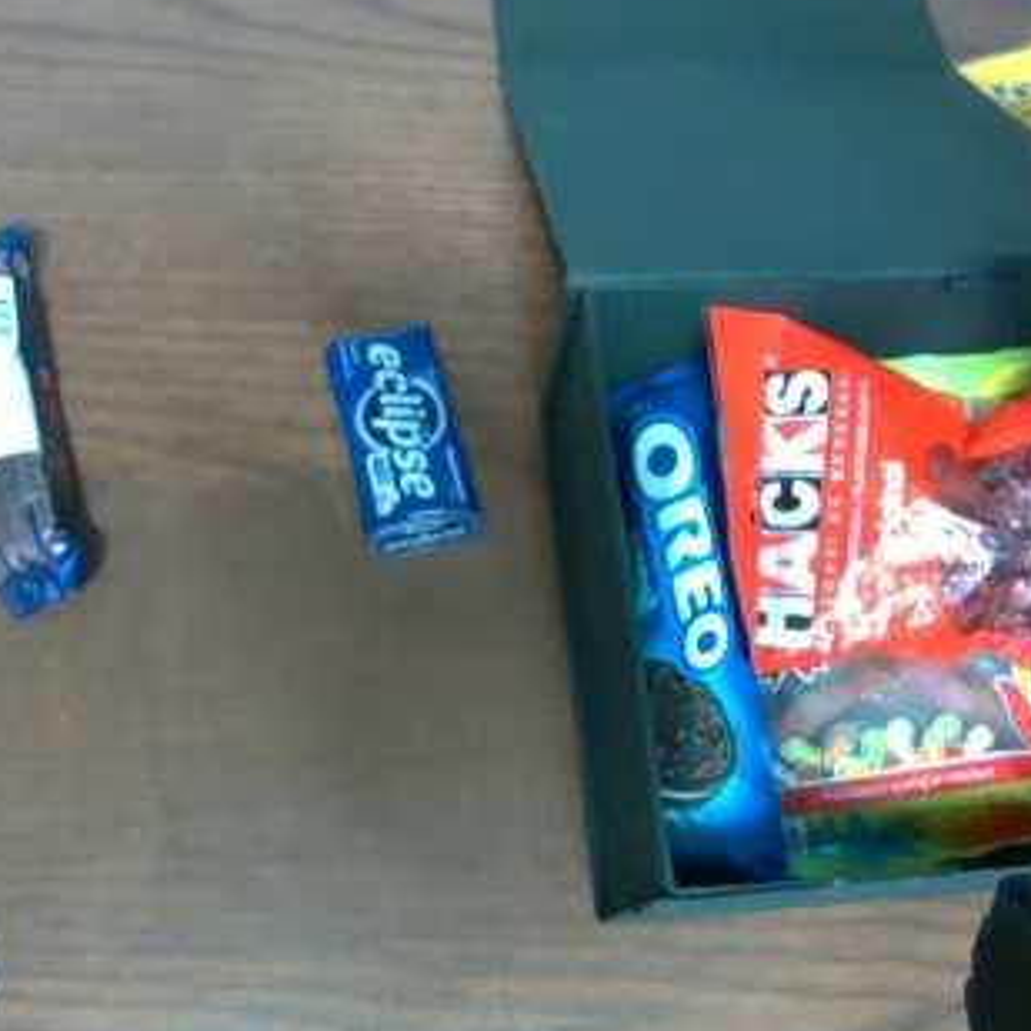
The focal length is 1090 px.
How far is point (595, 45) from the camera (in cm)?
47.3
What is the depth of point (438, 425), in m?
0.371
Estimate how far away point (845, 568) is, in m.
0.331
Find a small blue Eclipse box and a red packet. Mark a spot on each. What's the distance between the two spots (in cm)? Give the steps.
Small blue Eclipse box: pixel (418, 508), depth ≈ 35.9 cm
Red packet: pixel (945, 535), depth ≈ 33.5 cm
Gap across the image ≈ 16.5 cm
Depth gap = 35.9 − 33.5 = 2.4 cm
Total distance = √(gap across the image² + depth gap²) = √(16.5² + 2.4²) = 16.7 cm
